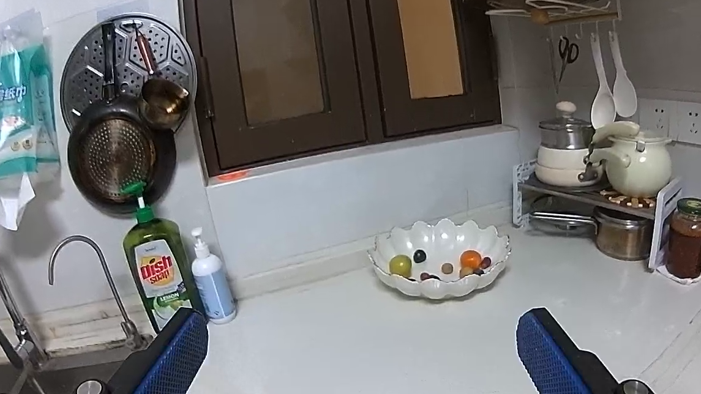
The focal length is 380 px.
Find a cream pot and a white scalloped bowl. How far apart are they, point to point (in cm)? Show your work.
Cream pot: pixel (636, 161), depth ≈ 61.0 cm
White scalloped bowl: pixel (442, 241), depth ≈ 83.9 cm
Offset across the image ≈ 40.7 cm
Depth offset = 83.9 - 61.0 = 22.9 cm
Distance = sqrt(offset across the image^2 + depth offset^2) = sqrt(40.7^2 + 22.9^2) = 46.7 cm
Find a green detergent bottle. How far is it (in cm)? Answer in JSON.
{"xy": [153, 245], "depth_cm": 57.8}
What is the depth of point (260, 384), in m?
0.50
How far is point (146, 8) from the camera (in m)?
0.57
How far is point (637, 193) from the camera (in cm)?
62.7
